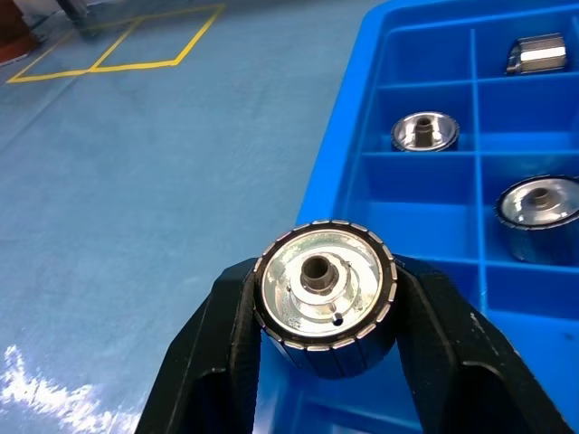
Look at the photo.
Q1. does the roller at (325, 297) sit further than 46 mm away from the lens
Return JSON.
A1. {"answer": true}

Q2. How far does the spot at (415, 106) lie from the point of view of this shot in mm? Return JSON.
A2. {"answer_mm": 211}

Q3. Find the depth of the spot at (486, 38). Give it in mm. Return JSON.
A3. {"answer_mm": 216}

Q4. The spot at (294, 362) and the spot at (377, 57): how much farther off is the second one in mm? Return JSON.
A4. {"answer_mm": 123}

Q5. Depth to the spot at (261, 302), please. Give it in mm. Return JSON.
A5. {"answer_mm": 86}

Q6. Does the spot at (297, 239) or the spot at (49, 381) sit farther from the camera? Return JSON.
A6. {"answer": "spot at (49, 381)"}

